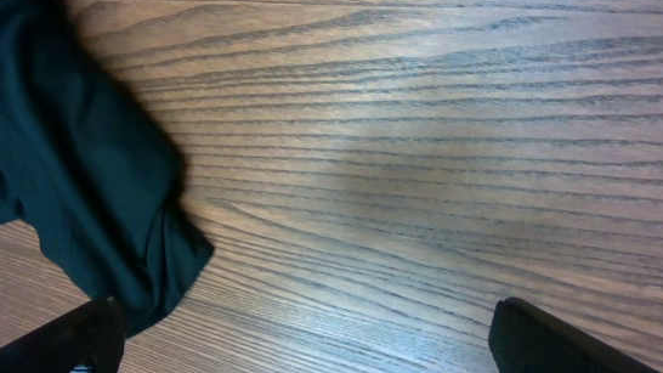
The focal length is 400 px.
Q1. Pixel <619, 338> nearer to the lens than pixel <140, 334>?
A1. yes

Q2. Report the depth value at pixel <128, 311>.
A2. 10.2 in

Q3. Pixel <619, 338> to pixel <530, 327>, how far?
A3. 6.5 in

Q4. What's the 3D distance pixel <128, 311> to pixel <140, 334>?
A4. 1.6 in

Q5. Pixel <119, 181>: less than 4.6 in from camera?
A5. no

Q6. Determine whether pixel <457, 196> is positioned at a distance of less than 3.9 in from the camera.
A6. no

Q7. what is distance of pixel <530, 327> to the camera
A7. 3.3 in

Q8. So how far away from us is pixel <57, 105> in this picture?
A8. 8.9 in

